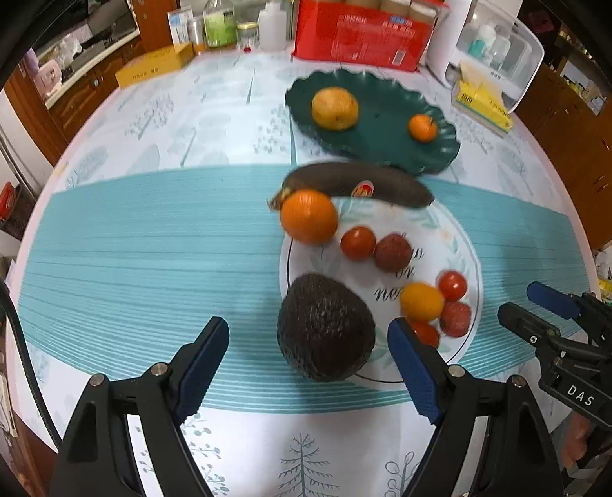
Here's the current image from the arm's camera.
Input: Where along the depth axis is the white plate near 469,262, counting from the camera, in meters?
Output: 0.210
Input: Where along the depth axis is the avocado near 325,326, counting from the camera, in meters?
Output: 0.121
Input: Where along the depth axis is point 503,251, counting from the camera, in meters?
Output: 0.220
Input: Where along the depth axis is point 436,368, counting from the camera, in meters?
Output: 0.070
